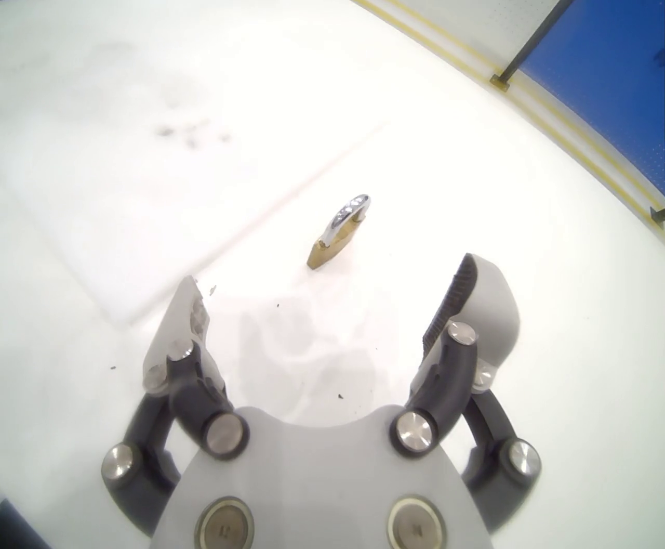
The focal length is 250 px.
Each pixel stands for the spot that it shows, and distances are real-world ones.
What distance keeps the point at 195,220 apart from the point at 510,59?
218.9 centimetres

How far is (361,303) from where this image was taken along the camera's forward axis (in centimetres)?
19.1

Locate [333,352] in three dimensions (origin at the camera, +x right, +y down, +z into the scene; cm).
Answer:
(0.2, 6.1, 17.4)

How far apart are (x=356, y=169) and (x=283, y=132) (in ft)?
0.253

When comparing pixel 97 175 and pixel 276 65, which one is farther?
pixel 276 65

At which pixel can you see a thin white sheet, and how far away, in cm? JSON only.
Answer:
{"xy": [130, 207], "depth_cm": 17.3}

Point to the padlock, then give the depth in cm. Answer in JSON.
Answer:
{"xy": [339, 234], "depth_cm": 16.4}

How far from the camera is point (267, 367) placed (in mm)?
160

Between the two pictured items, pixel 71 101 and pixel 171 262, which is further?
pixel 71 101

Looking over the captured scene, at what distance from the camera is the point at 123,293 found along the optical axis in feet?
0.507

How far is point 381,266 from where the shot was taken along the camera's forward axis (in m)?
0.207

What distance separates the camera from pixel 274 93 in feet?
0.819

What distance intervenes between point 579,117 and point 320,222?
7.337ft

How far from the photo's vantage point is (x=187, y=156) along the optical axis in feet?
0.651

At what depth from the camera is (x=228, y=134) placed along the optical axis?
0.217m

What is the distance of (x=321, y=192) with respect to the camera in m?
0.218

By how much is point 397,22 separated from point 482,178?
6.362ft

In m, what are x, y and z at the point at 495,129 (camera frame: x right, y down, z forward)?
(0.212, -0.172, 0.309)
